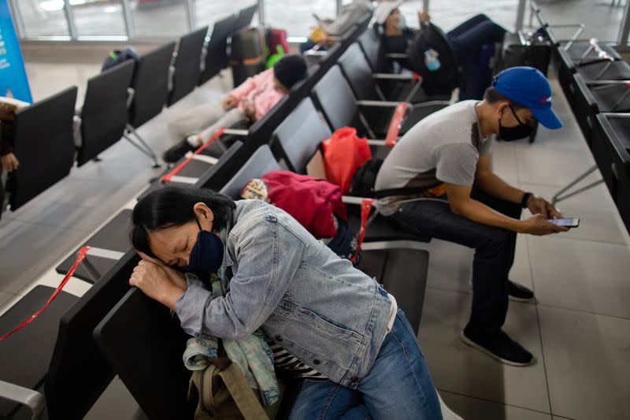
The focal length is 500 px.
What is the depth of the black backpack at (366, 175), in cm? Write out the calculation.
Endpoints: (371, 159), (360, 197)
Physical size ≈ 18.9 cm
Apparent size = √((371 - 360)² + (197 - 159)²) = 40 px
Depth = focal length × physical size / apparent size = 500 × 18.9 / 40 = 236.2 cm
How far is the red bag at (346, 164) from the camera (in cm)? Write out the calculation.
Endpoints: (364, 137), (326, 179)
Physical size ≈ 27.0 cm
Apparent size = √((364 - 326)² + (179 - 137)²) = 57 px
Depth = focal length × physical size / apparent size = 500 × 27.0 / 57 = 236.8 cm
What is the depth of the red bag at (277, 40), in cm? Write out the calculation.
Endpoints: (272, 27), (272, 54)
Physical size ≈ 26.3 cm
Apparent size = 54 - 27 = 27 px
Depth = focal length × physical size / apparent size = 500 × 26.3 / 27 = 487.0 cm
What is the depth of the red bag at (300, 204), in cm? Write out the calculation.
Endpoints: (249, 180), (338, 228)
Physical size ≈ 36.4 cm
Apparent size = √((338 - 249)² + (228 - 180)²) = 101 px
Depth = focal length × physical size / apparent size = 500 × 36.4 / 101 = 180.2 cm
